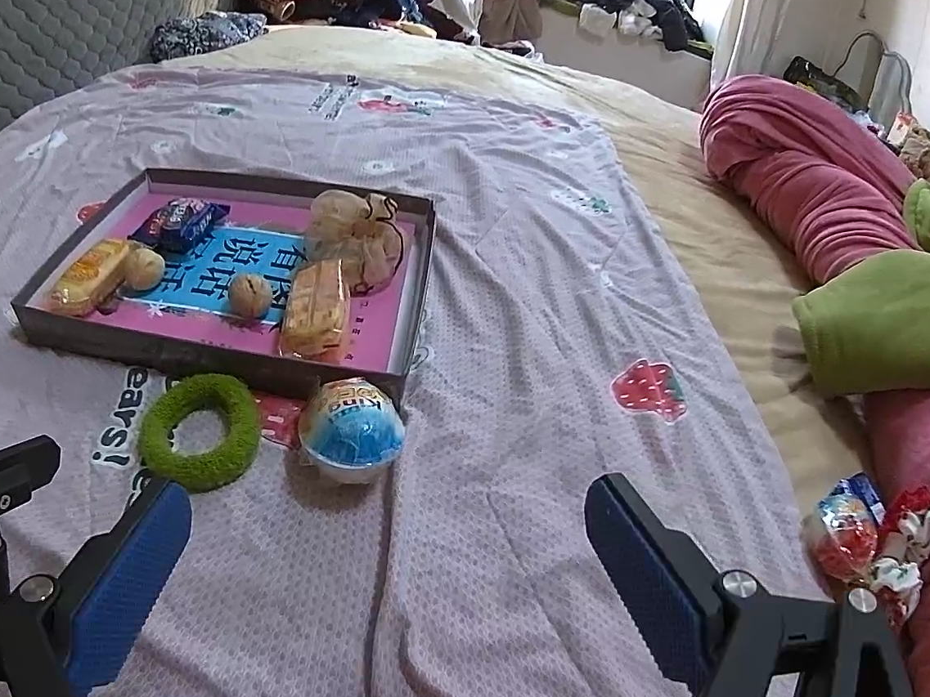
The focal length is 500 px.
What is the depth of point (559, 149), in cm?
67.3
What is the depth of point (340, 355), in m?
0.329
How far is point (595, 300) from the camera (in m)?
0.406
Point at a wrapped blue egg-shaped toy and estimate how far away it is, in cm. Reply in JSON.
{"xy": [352, 431], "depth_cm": 23.4}
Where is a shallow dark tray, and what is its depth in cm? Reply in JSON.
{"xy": [200, 351], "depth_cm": 29.6}
